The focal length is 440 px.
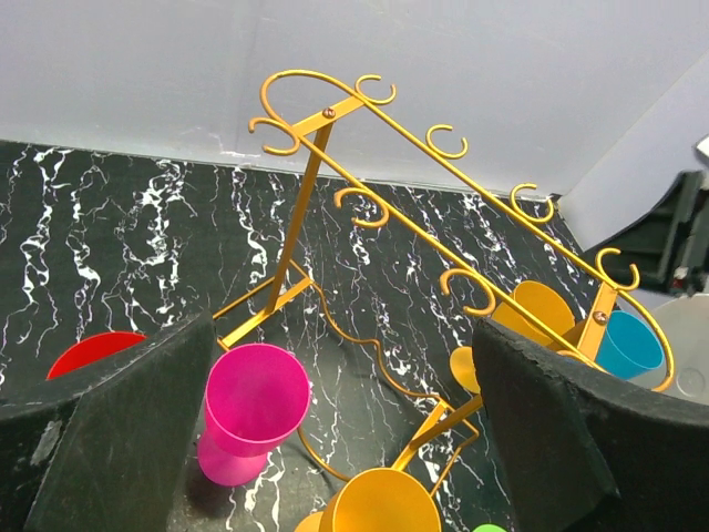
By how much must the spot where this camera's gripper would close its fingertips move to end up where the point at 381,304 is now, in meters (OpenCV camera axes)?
(0.055, 0.034, 0.509)

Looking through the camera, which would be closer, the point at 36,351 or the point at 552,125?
the point at 36,351

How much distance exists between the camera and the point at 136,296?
53.6cm

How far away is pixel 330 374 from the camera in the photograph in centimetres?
55.8

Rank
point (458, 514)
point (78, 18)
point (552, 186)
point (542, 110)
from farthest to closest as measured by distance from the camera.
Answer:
point (552, 186) > point (542, 110) > point (78, 18) > point (458, 514)

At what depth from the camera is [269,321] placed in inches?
22.69

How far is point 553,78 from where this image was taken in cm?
77.6

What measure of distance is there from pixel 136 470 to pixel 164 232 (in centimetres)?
56.3

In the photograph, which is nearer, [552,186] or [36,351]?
[36,351]

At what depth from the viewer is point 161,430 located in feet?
0.353

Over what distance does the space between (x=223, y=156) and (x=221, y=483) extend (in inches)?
20.24

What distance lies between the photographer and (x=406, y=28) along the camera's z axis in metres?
0.653

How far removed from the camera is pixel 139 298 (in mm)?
536

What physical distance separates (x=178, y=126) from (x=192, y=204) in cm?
13.8

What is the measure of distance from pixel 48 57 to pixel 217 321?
0.419m

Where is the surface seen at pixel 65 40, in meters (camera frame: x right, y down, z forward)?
(-0.366, -0.298, 0.559)

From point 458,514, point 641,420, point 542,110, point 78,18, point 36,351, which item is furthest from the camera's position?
point 542,110

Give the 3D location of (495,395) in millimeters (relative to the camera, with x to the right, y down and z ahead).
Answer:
(43, 36, 124)

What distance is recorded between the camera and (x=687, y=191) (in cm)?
37.3

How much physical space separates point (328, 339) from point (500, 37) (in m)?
0.555

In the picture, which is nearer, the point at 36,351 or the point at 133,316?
the point at 36,351

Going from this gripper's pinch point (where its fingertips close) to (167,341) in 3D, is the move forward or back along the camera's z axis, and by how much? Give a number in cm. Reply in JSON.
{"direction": "back", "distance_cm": 3.5}

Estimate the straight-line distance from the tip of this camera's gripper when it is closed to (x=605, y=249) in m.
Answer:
0.360

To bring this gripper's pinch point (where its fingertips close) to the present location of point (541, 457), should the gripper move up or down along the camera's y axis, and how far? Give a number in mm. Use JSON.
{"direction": "down", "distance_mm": 23}

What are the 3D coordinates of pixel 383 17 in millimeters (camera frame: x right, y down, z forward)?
(55, -370, 634)

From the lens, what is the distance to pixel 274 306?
0.520 metres

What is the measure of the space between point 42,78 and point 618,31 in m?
0.899
